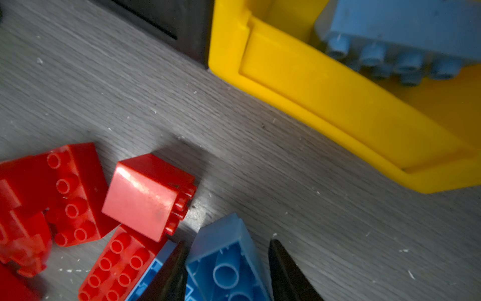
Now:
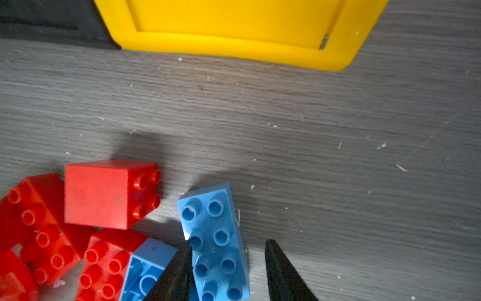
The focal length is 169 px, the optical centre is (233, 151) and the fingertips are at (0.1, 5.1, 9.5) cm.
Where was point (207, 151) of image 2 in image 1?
[246, 187]
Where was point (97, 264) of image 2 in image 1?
[120, 253]
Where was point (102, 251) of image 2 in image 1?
[126, 244]
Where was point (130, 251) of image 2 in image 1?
[151, 251]
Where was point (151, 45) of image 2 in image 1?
[243, 86]
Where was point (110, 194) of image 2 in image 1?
[153, 207]
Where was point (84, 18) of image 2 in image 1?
[189, 37]
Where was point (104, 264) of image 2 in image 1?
[125, 254]
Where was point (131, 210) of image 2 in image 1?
[166, 226]
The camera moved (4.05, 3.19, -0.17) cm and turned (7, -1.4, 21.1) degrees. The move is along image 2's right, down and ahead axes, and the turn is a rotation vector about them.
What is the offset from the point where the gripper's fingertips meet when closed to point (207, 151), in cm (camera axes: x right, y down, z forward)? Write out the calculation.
In image 1: (246, 187)
Lens distortion: small
Without the rotation = (246, 187) rotated by (-7, 1.4, -21.1) degrees = (267, 201)
Shift in x = 267 − 207 = 60 px
Pixels from centre = 267 − 233 = 34 px
Depth = (focal length × move right − pixels from centre × move ahead) / shift = (169 × 4.05 − 34 × (-0.17)) / 60 = (684.45 − (-5.78)) / 60 = 690.23 / 60 = 11.5 cm
Right of the camera = (x − centre x) × depth / focal length = (207 − 233) × 11.5 / 169 = -1.8 cm
Down from the camera = (y − centre y) × depth / focal length = (151 − 151) × 11.5 / 169 = 0.0 cm
From the fingertips = (right, down, depth) − fingertips = (-1.8, 0.0, 11.5) − (0.1, 5.1, 9.5) = (-1.9, -5.1, 2.0) cm
Would closing now pinch that exact spot? no
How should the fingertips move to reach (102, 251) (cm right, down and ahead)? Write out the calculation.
In image 1: (126, 244)
Lens distortion: small
Without the rotation = (126, 244) rotated by (-7, 1.4, -21.1) degrees = (169, 307)
Shift in x = 169 − 102 = 67 px
Pixels from centre = 169 − 233 = -64 px
Depth = (focal length × move right − pixels from centre × move ahead) / shift = (169 × 4.05 − (-64) × (-0.17)) / 67 = (684.45 − 10.88) / 67 = 673.57 / 67 = 10.1 cm
Right of the camera ≈ -7.9 cm
Down from the camera ≈ 5.7 cm
From the fingertips = (right, down, depth) − fingertips = (-7.9, 5.7, 10.1) − (0.1, 5.1, 9.5) = (-8.0, 0.6, 0.6) cm
Would closing now pinch that exact spot? no
